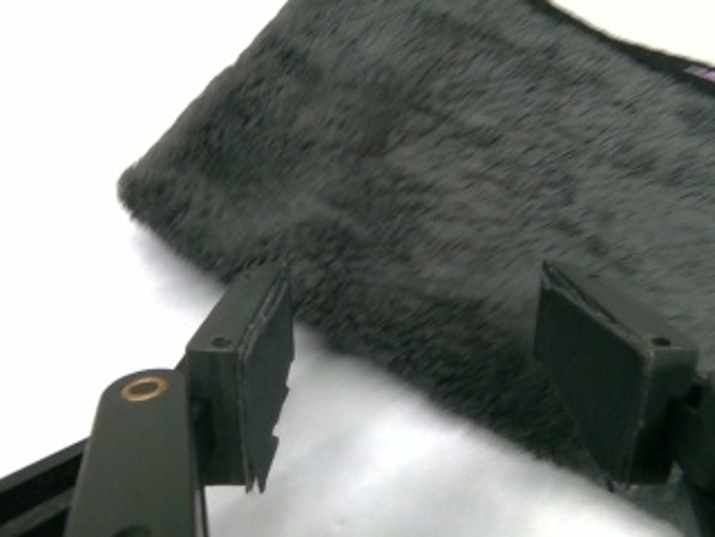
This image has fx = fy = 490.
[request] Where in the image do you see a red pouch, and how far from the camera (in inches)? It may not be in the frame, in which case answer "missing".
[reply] missing
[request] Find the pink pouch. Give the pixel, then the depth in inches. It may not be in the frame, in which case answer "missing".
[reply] missing
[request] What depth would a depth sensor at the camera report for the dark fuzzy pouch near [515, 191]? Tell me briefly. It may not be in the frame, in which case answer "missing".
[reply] Its depth is about 5 inches.
